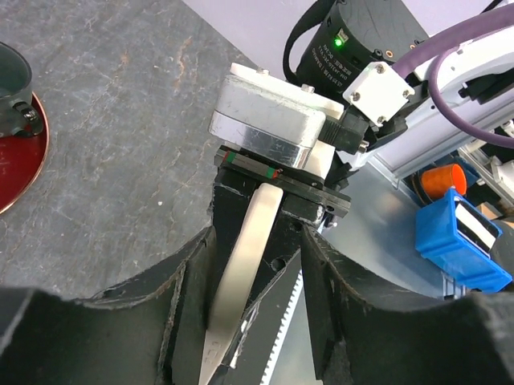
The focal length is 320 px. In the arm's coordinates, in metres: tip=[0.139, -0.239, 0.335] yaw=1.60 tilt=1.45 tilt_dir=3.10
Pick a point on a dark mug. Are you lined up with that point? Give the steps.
Dark mug: at (20, 120)
Going straight down, the gripper lands at: (258, 232)
Offset right in the picture ≈ -0.189 m
Offset up in the picture ≈ 0.224 m
Picture right, in the arm's axes = (cos(yaw), sin(yaw)) = (cos(1.60), sin(1.60)) = (-0.029, 1.000)
Picture up, in the arm's axes = (-sin(yaw), cos(yaw)) = (-1.000, -0.029)
Move = offset right × picture right + offset up × picture up = -0.189 × (-0.029, 1.000) + 0.224 × (-1.000, -0.029) = (-0.219, -0.195) m
New position = tip + move = (0.139, -0.239) + (-0.219, -0.195) = (-0.080, -0.434) m
Length of the move = √((-0.219)² + (-0.195)²) = 0.293 m
Lined up (within 0.02 m)? 0.293 ≥ 0.02, so no
